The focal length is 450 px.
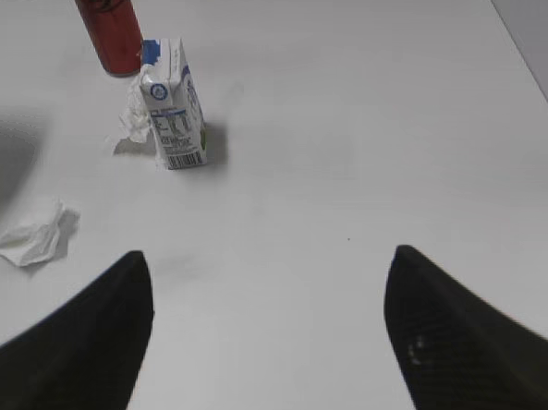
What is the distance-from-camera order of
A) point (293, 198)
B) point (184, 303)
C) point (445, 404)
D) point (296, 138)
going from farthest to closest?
point (296, 138) > point (293, 198) > point (184, 303) > point (445, 404)

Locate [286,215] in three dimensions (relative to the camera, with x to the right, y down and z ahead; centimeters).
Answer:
(1.1, 0.9, 40.0)

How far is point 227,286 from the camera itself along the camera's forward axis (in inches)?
14.33

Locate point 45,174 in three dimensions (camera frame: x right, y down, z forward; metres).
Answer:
(-0.224, -0.030, 0.448)

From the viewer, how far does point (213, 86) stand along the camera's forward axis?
50.9cm

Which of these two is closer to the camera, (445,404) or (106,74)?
(445,404)

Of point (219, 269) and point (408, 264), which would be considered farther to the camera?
point (219, 269)

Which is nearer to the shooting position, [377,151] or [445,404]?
[445,404]

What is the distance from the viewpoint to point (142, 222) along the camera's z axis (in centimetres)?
40.7

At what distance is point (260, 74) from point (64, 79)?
0.23 metres

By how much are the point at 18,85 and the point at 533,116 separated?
564 mm

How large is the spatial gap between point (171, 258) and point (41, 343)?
30.9 cm

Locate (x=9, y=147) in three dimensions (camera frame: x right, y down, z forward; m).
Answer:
(-0.275, -0.060, 0.475)

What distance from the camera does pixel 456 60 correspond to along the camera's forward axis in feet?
1.65

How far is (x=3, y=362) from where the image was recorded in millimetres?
72

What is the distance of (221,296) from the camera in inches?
14.16

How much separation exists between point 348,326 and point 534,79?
34.1cm

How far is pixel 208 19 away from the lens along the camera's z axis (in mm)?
585

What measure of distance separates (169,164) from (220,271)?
0.13 metres

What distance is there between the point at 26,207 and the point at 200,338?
0.714 feet

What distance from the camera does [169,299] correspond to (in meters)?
0.36

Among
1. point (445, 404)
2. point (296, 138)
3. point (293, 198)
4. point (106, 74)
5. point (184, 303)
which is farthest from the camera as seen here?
point (106, 74)

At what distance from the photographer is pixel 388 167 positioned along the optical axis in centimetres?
42.3
